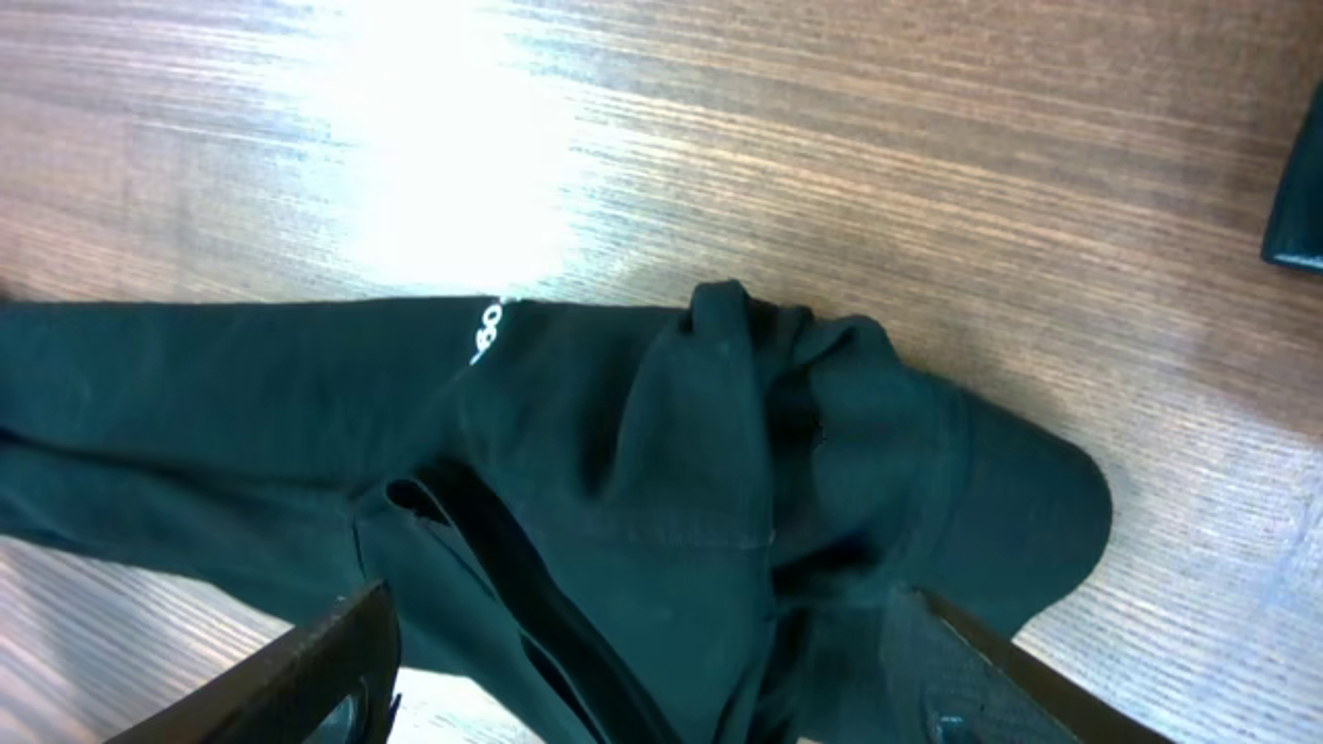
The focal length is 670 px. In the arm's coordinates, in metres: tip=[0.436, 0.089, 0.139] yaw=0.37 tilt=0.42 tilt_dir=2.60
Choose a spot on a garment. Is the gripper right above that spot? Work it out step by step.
Garment: pixel (641, 488)
Going straight down, the gripper lands at: (751, 458)
Offset right in the image ≈ -0.032 m
Offset up in the image ≈ -0.011 m
Image right, in the arm's axes = (cos(yaw), sin(yaw)) = (cos(0.37), sin(0.37)) = (0.932, 0.362)
Image up, in the arm's axes = (-sin(yaw), cos(yaw)) = (-0.362, 0.932)
Move = offset right × image right + offset up × image up = -0.032 × (0.932, 0.362) + (-0.011) × (-0.362, 0.932) = (-0.026, -0.022) m
New position = tip + move = (0.436, 0.089) + (-0.026, -0.022) = (0.410, 0.067) m
Length of the move = √((-0.026)² + (-0.022)²) = 0.034 m
Lined up (within 0.02 m)? 0.034 ≥ 0.02, so no
